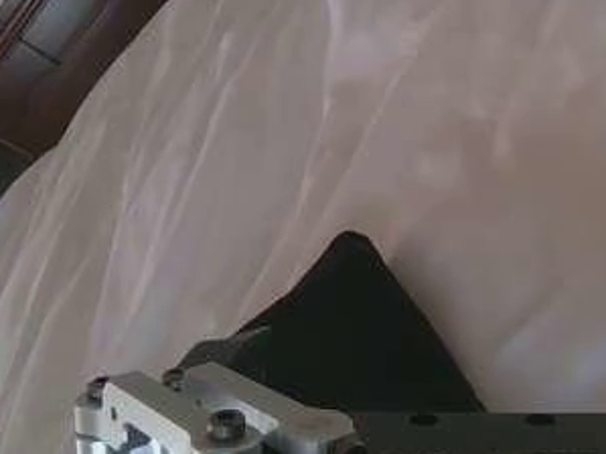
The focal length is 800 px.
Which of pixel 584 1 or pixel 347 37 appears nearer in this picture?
pixel 584 1

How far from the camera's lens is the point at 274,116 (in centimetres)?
53.4

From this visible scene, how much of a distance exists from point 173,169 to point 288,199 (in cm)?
21.2

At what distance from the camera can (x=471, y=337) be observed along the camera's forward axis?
0.813 feet

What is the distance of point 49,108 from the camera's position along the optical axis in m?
3.081

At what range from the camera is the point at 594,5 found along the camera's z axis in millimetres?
270

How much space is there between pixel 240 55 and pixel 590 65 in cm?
47.0

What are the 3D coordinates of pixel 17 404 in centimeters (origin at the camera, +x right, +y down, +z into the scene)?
(-20.4, 12.8, 62.7)

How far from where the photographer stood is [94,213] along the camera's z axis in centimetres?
83.1

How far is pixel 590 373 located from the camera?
0.202m

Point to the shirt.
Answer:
[353,329]

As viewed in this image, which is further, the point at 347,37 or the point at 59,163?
the point at 59,163

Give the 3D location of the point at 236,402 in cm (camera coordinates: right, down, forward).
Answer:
(-1.1, 3.1, 14.9)

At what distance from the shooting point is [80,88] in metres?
3.053

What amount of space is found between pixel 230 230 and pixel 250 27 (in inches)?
12.50

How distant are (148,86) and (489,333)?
35.09 inches

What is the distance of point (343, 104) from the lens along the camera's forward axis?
0.456m
